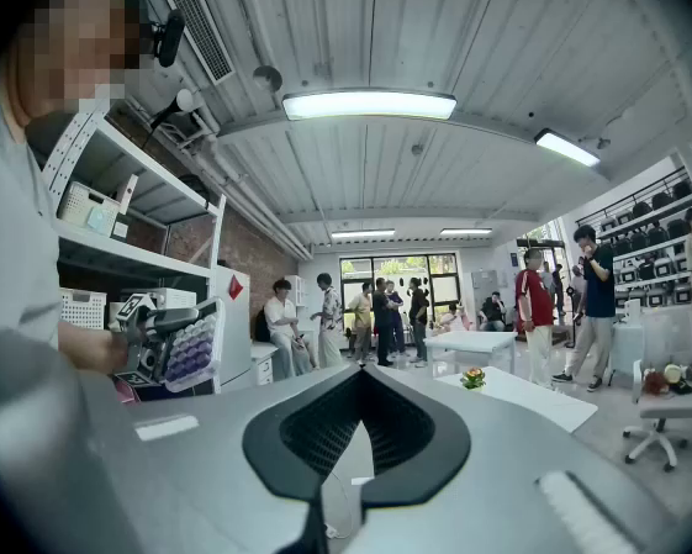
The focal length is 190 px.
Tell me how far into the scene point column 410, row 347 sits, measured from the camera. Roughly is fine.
Maybe 426 cm.

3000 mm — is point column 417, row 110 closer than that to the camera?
Yes

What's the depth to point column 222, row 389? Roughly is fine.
Somewhere near 117 cm.

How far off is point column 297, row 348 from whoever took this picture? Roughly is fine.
Approximately 245 cm.

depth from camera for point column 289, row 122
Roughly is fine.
I'd estimate 131 cm.

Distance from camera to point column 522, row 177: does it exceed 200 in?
No

